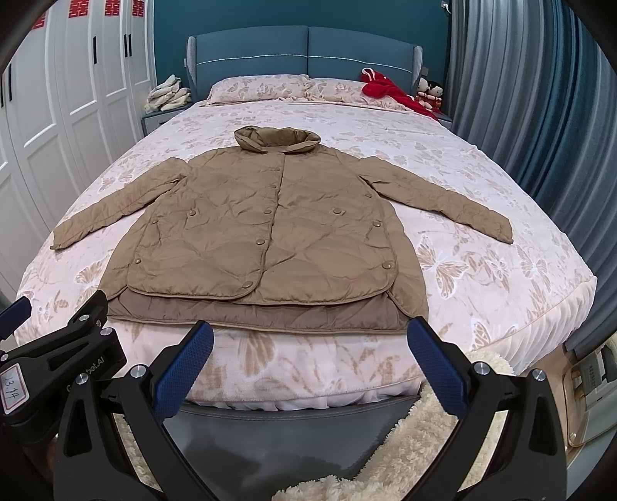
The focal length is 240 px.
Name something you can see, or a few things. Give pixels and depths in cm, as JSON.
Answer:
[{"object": "bed", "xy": [501, 270], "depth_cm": 35.7}, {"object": "red garment", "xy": [390, 91], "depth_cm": 131.1}]

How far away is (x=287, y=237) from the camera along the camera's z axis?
0.35m

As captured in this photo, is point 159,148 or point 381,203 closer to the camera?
point 381,203

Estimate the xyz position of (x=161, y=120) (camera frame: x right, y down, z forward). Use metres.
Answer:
(-1.200, -1.062, 1.455)

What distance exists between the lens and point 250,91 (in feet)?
4.09

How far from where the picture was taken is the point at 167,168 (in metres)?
0.51

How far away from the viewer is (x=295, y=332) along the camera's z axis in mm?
251

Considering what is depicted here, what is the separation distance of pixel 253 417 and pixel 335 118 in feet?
3.84

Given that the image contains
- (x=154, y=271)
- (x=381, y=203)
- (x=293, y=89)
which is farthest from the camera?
(x=293, y=89)

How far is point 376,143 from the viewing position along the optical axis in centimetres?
77.6

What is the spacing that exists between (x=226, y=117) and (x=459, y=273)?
1.16 meters

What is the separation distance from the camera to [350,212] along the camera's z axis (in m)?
0.41

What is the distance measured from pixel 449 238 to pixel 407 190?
0.500ft

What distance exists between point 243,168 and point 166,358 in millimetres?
513

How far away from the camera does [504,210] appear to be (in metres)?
0.53

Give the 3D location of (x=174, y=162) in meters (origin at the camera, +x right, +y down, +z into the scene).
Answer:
(-0.361, -0.235, 0.534)

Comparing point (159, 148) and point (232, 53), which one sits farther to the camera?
point (232, 53)

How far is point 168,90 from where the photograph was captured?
1.34 m
